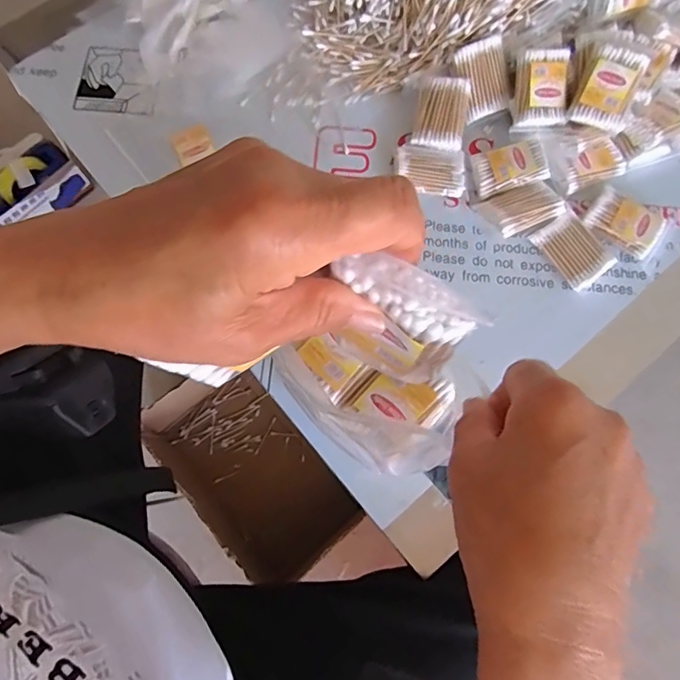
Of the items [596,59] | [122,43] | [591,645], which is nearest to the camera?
[591,645]

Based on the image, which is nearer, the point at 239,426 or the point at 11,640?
the point at 11,640

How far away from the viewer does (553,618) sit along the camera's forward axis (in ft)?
0.53

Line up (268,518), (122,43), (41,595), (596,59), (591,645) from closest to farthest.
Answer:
(591,645) < (41,595) < (596,59) < (122,43) < (268,518)

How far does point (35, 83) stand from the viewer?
588 mm

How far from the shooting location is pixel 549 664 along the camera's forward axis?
0.16m

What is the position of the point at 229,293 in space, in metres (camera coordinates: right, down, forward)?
(-0.033, -0.014, 0.147)

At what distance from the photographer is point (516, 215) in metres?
0.51

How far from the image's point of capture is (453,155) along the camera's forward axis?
1.738ft

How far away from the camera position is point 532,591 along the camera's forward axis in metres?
0.17

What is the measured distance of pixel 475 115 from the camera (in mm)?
551

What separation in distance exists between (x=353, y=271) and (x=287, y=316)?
0.03 meters

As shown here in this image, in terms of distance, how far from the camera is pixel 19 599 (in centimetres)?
19.7

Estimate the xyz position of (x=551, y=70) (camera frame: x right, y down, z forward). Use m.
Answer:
(0.219, -0.279, 0.511)

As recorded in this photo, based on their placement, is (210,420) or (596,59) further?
(210,420)

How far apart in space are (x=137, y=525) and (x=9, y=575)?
21.8 centimetres

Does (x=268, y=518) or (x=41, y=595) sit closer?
(x=41, y=595)

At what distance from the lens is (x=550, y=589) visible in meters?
0.17

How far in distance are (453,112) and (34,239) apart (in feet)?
1.56

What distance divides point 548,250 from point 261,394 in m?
0.58

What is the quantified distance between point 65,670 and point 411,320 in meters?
0.19

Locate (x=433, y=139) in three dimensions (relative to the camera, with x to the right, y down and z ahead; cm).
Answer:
(10.0, -21.5, 52.9)

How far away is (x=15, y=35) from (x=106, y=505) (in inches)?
23.43
